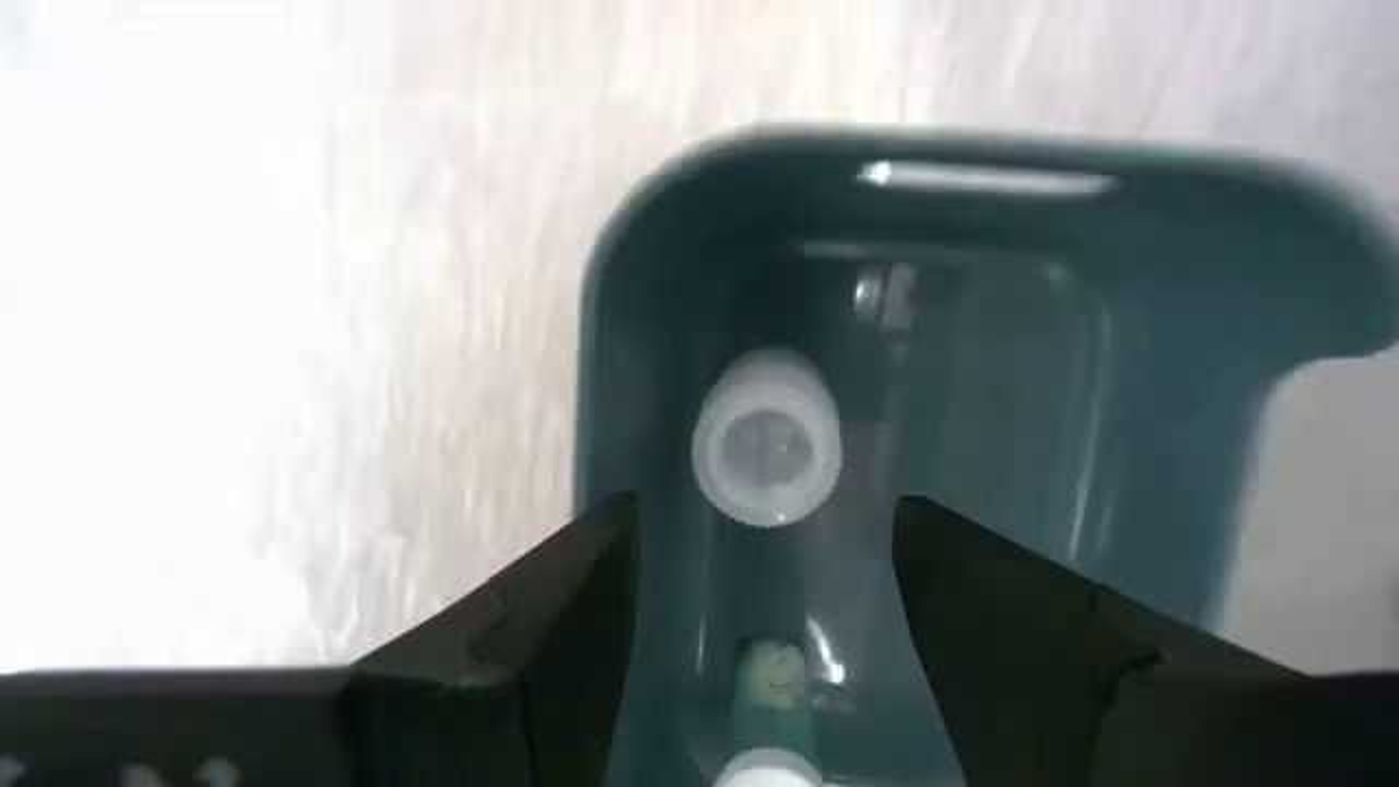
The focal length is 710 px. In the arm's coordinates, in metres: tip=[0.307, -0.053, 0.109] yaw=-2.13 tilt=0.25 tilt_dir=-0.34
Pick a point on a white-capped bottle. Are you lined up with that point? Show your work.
White-capped bottle: at (768, 440)
Where the gripper would land: (764, 465)
Offset right in the image ≈ 0.000 m
Offset up in the image ≈ 0.005 m
Image right, in the arm's axes = (cos(yaw), sin(yaw)) = (cos(-2.13), sin(-2.13)) = (-0.531, -0.848)
Image up, in the arm's axes = (-sin(yaw), cos(yaw)) = (0.848, -0.531)
Move = offset right · image right + offset up · image up = 0.000 · (-0.531, -0.848) + 0.005 · (0.848, -0.531) = (0.004, -0.003) m
Target = tip + move = (0.307, -0.053) + (0.004, -0.003) = (0.311, -0.056) m
Length of the move = √(0.004² + (-0.003)²) = 0.005 m
Lined up (within 0.02 m)? 0.005 < 0.02, so yes
